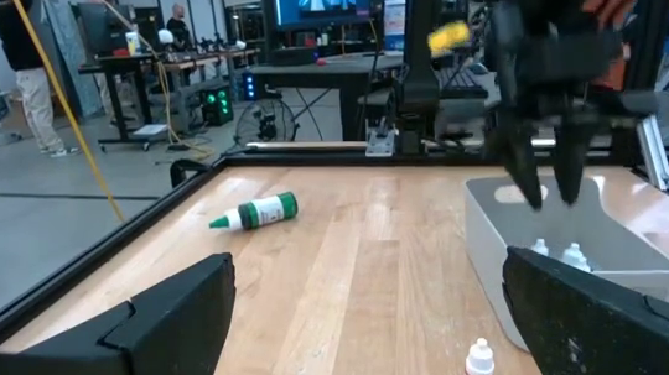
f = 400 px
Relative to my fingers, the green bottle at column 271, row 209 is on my left.
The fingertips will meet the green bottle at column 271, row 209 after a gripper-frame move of 9.0 cm left, 15.7 cm down and 40.7 cm forward.
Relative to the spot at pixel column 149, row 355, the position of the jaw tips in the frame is higher.
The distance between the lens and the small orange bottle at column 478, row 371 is 26.0 cm.
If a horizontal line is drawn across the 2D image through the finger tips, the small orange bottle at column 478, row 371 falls below it.
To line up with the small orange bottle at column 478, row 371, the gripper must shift right.
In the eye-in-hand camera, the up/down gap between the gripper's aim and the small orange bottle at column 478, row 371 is 14.6 cm down.
